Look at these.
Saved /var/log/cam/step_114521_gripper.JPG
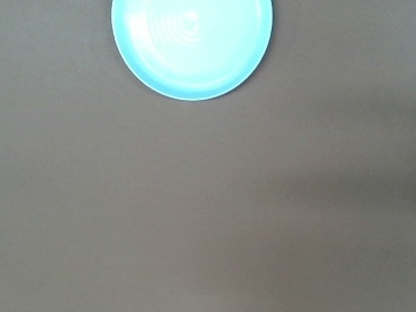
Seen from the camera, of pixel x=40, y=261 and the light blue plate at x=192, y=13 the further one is pixel x=40, y=261.
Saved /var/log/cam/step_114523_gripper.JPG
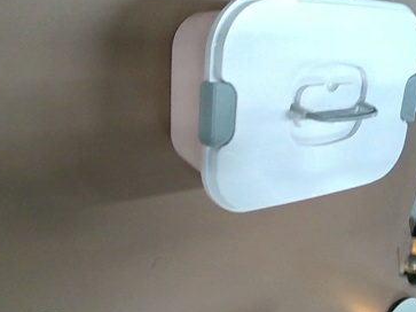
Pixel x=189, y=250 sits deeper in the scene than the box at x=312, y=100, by 7 inches.
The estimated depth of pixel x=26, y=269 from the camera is 22 inches.
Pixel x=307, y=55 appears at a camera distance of 19 inches.
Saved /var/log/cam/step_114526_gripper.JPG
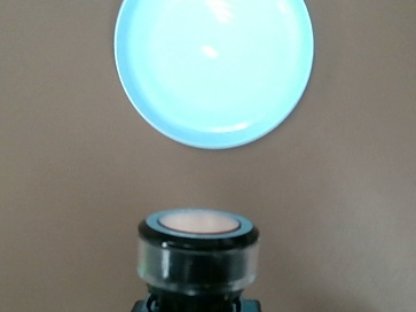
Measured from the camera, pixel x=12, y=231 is 19 inches away.
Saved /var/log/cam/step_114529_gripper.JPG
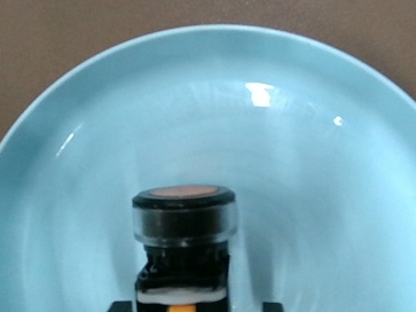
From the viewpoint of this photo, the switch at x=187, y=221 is 5 inches away.
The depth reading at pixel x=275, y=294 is 7 inches.
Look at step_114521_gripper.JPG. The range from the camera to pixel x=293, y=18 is 21 inches.
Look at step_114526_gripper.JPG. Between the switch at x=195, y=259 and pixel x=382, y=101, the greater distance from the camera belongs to pixel x=382, y=101.
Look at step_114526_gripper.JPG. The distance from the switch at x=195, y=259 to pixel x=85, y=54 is 15 inches.
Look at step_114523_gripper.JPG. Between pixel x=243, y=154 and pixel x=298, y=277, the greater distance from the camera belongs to pixel x=298, y=277.
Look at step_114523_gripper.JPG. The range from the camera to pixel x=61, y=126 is 21 inches.
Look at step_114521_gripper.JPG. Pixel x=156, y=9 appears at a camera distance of 21 inches.
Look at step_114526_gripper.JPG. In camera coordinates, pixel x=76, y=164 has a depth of 18 inches.
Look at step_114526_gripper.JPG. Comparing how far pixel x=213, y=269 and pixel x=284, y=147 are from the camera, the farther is pixel x=284, y=147.
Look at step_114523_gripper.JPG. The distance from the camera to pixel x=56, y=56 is 20 inches.
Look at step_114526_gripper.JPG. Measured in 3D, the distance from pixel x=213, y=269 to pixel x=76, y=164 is 15 inches.
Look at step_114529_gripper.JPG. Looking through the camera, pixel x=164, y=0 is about 6 inches away.
